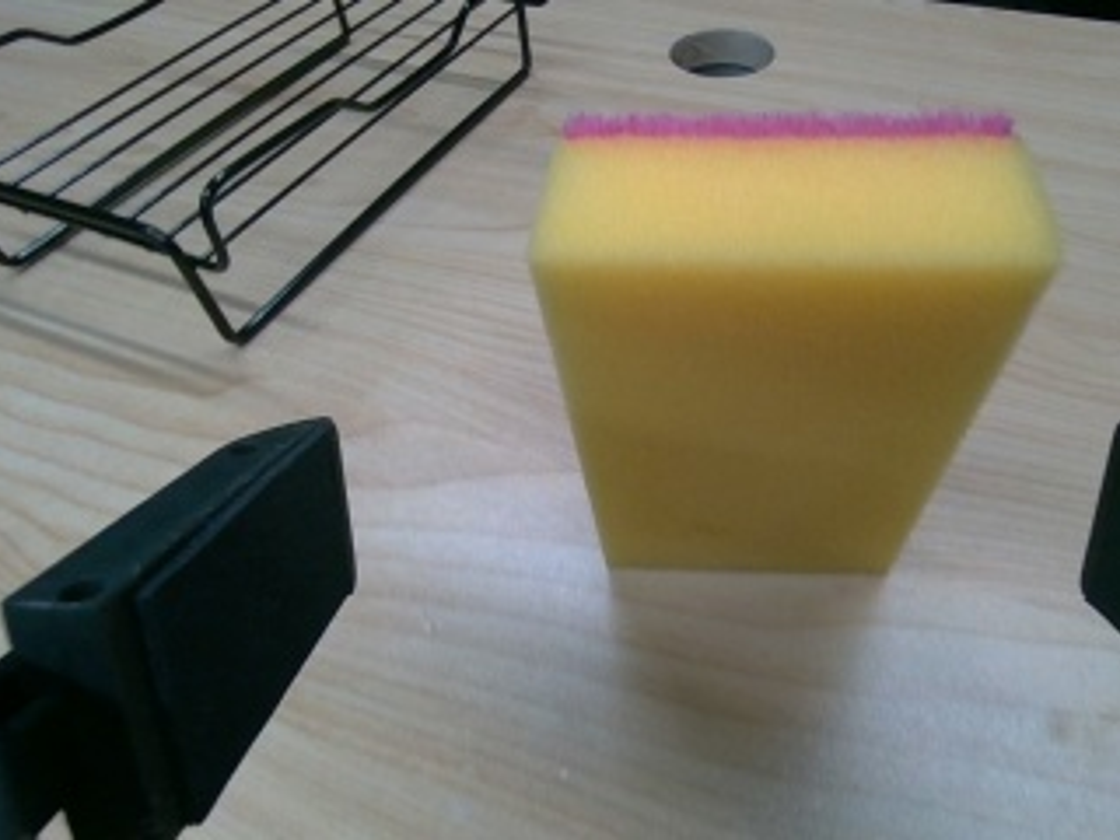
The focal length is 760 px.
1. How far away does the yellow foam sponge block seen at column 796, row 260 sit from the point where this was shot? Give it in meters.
About 0.099 meters
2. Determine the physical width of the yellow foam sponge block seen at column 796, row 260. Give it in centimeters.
About 6.6 centimeters
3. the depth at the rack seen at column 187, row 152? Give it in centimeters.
About 32.3 centimeters
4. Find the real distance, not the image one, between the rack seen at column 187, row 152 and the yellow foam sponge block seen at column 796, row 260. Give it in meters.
About 0.326 meters
